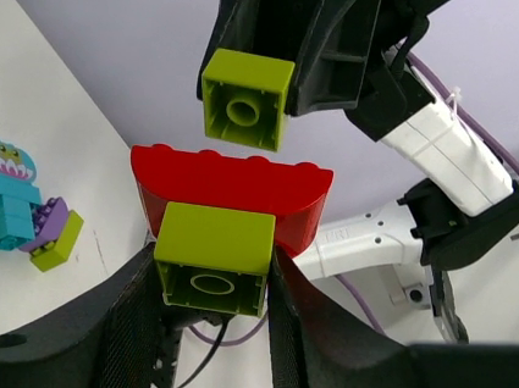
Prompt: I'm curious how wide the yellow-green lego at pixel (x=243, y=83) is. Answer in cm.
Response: 3.2cm

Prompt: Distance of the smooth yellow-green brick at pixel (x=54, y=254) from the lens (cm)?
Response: 45.5cm

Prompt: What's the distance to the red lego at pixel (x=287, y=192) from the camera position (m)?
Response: 0.141m

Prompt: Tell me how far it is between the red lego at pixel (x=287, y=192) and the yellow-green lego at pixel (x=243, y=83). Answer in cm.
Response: 5.3cm

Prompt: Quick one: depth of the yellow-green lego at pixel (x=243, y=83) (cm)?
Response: 17.3cm

